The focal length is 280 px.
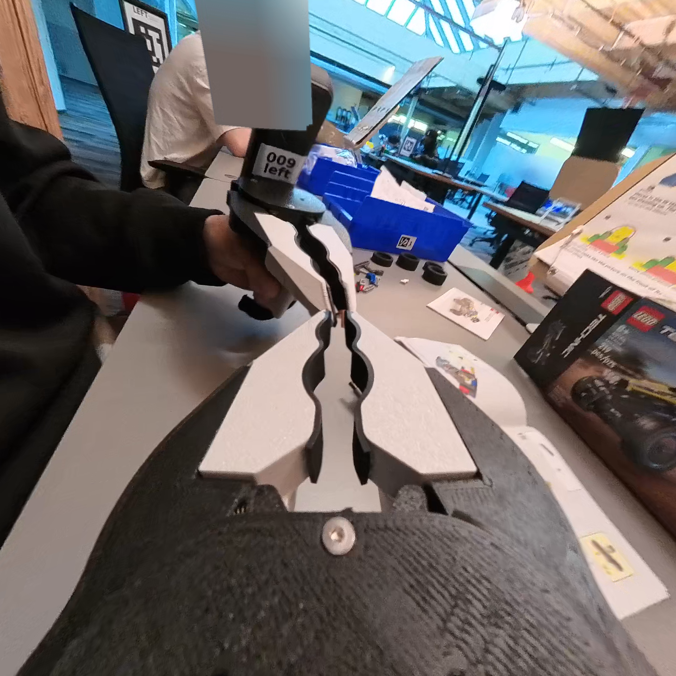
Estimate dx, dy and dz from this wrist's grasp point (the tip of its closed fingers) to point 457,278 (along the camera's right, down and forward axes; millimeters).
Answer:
(266, -118, 476)

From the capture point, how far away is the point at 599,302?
0.992 feet

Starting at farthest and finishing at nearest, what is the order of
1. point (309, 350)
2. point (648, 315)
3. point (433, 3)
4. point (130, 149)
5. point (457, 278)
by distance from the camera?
point (433, 3), point (130, 149), point (457, 278), point (648, 315), point (309, 350)

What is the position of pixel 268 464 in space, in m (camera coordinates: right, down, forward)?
(-0.016, 0.029, 0.065)

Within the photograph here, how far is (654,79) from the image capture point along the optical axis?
437.9cm

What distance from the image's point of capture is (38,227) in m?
0.256

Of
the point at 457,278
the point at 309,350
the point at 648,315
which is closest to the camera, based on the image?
the point at 309,350

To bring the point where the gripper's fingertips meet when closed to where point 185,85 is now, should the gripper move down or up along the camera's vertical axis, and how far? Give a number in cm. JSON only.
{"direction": "up", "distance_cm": 87.7}

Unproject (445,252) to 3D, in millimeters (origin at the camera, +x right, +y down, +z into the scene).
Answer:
(256, -203, 676)

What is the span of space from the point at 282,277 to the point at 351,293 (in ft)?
0.147

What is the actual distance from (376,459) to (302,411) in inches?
0.91

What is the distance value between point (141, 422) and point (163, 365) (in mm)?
54

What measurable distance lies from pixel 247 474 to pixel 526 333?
0.547 m

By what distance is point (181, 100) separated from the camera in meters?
1.028

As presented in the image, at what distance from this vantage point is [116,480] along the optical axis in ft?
0.522

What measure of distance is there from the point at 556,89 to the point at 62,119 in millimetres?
7283

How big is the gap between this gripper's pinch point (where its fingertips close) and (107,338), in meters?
0.274

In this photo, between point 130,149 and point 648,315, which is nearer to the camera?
point 648,315

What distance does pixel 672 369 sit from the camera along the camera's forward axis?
243 millimetres

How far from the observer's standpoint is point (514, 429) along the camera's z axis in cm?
28.0

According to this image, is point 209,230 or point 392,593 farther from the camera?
point 209,230

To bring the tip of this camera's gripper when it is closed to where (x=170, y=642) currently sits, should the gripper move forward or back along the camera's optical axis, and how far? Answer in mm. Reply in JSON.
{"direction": "back", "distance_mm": 114}

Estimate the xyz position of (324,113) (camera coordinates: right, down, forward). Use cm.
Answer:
(-1.0, -16.3, 20.6)

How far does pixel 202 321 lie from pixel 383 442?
0.857ft

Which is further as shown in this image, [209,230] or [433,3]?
[433,3]

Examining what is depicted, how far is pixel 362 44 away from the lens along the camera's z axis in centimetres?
490.2

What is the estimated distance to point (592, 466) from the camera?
0.899ft
